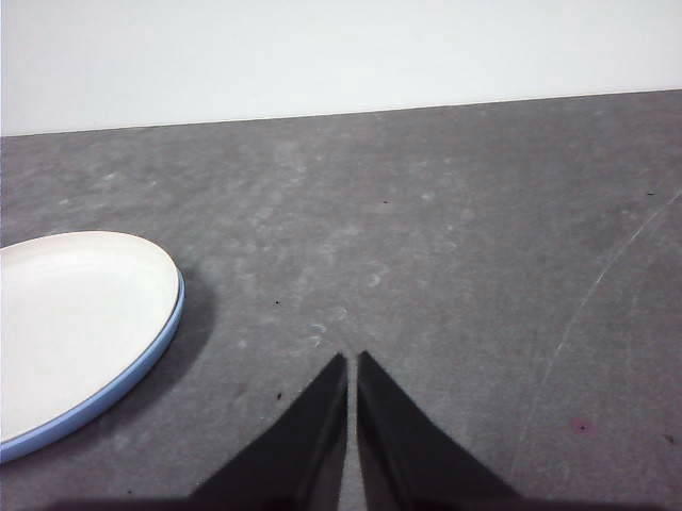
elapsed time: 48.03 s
How far back from the lens is the blue plate seen at (139, 367) (inches)? -> 10.7 inches
What is the distance between the camera and the white plate seen at (64, 319) (inches)? -> 14.0 inches
Ranking point (468, 78) and point (65, 400) by distance from the camera, which comes out farther? -> Point (468, 78)
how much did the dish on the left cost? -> i can't tell its price from a photo.
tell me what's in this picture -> a round white dish with a blue rim sits at the left on a dark grey, speckled surface, with a dark gripper at the bottom and a pale background at the top.
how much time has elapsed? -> 48.03 s
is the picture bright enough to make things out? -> yes, it's lit well enough to see things clearly.
Let me know the depth of point (206, 67). (Unit: inches) -> 28.2 inches
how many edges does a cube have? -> 12 edges
